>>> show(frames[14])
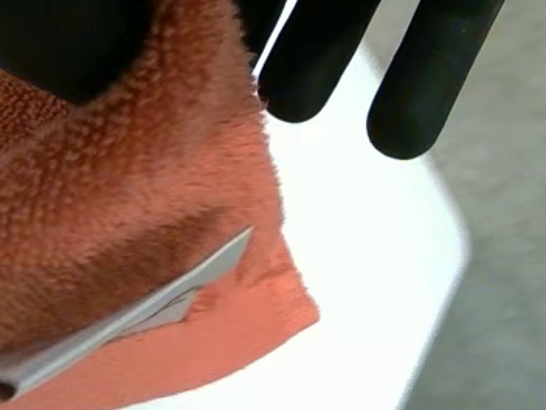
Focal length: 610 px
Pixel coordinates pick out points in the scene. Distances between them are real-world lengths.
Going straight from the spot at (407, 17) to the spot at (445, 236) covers twenty-five centimetres.
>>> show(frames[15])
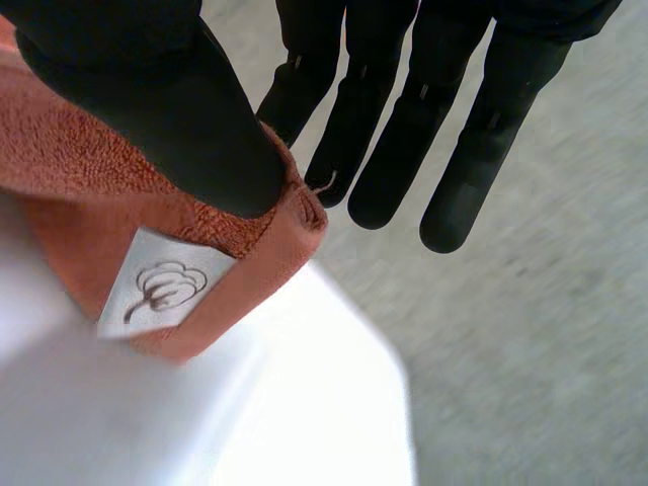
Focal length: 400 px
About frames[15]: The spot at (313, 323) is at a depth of forty-four centimetres.
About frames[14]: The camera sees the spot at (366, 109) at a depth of sixty-eight centimetres.
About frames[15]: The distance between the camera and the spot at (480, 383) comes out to fifty-eight centimetres.
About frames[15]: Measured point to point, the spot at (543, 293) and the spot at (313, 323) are thirty-two centimetres apart.
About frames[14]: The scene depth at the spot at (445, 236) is seventy-three centimetres.
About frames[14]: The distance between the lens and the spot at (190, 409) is thirty-seven centimetres.
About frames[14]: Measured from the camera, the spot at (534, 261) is seventy-six centimetres away.
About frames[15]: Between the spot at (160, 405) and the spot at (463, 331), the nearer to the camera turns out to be the spot at (160, 405).
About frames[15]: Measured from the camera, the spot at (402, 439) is forty-one centimetres away.
